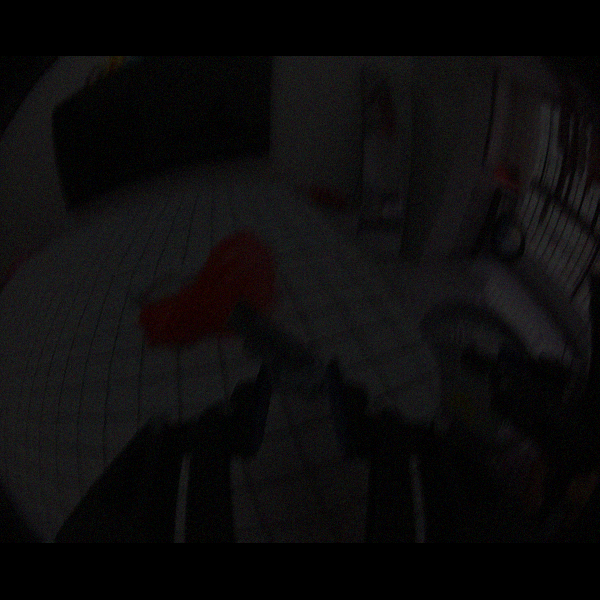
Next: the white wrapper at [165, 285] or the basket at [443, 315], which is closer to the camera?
the white wrapper
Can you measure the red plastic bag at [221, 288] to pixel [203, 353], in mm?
72 mm
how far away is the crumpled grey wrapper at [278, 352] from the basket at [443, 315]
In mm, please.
325 mm
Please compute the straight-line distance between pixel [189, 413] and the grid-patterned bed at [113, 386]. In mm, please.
103 mm
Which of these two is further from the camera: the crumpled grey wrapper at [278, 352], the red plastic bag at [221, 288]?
the red plastic bag
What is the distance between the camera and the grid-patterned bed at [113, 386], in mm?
173 mm
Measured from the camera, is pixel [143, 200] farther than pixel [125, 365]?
yep
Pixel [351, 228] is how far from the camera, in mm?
1482 mm
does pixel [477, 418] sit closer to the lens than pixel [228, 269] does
nope
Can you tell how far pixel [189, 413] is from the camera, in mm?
169 mm
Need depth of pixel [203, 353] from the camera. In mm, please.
215 mm
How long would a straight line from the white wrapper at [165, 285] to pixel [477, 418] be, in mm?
590 mm
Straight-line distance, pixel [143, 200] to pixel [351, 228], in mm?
1405 mm
